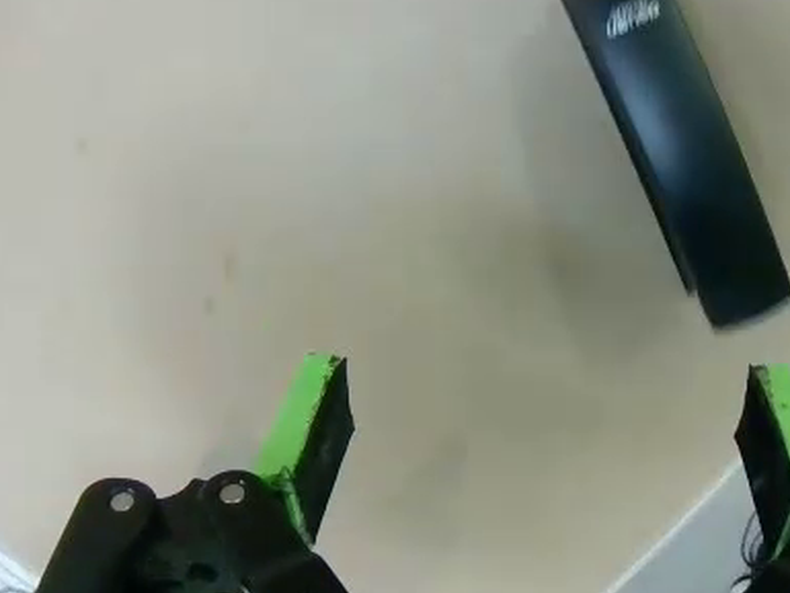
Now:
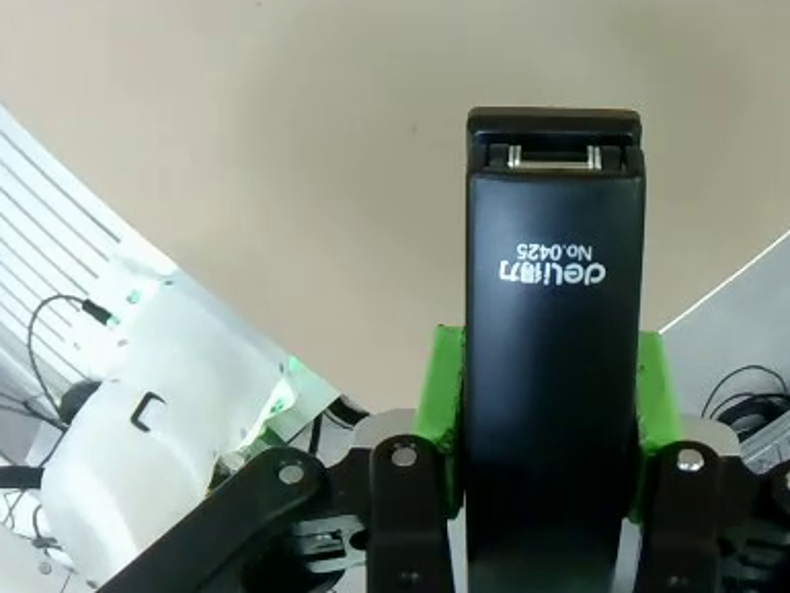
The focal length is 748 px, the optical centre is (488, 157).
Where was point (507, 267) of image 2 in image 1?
moved
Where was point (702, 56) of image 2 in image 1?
[518, 367]
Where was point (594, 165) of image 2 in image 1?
moved
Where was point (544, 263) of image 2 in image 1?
moved
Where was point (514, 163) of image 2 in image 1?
moved
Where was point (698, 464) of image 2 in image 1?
on the gripper
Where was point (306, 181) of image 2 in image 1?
hidden
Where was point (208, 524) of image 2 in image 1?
on the gripper
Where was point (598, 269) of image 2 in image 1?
moved
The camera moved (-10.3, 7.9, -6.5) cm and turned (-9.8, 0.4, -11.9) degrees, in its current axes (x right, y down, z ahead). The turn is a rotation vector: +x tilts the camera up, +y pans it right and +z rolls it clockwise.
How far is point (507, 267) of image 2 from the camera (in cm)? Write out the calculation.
In image 1: it moved, so can't triangulate
Depth by eye ≈ 10.4 cm
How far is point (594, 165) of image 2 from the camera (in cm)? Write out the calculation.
In image 1: it moved, so can't triangulate
Depth by eye ≈ 10.7 cm
